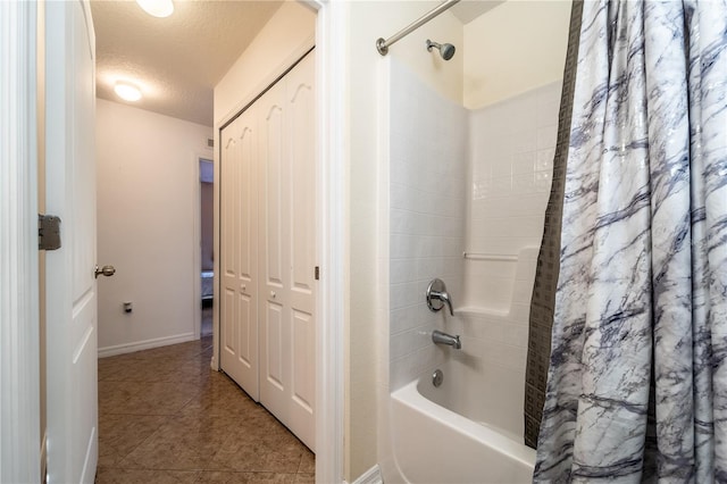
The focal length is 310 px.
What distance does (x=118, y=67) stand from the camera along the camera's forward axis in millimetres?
2400

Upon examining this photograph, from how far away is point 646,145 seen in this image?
716 mm

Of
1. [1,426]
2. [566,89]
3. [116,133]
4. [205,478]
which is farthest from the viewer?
[116,133]

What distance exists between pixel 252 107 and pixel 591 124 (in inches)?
76.1

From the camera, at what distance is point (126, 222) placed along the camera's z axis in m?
2.99

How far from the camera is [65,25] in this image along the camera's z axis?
745 millimetres

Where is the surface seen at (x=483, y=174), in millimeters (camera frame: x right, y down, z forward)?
(697, -393, 1809)

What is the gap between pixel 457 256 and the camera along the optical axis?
1751mm

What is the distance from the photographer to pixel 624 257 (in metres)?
0.72

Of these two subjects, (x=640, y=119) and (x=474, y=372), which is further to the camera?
(x=474, y=372)

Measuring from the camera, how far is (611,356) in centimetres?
71

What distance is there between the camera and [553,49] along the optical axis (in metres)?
1.59

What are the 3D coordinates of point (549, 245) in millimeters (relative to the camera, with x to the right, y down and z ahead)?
(611, 13, 1024)

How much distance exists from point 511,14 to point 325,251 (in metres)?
1.71

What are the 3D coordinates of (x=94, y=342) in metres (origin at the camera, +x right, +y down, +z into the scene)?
(-1.13, 0.42, 1.31)

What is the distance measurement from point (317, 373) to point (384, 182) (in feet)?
2.72

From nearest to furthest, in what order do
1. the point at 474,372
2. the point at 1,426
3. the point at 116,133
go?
the point at 1,426
the point at 474,372
the point at 116,133

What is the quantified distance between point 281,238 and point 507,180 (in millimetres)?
1309

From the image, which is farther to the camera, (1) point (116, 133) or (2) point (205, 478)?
(1) point (116, 133)

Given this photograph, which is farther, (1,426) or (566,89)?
(566,89)

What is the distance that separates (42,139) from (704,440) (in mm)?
1637

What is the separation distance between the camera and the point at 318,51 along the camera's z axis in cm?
123

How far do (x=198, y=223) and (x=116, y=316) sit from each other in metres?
1.15
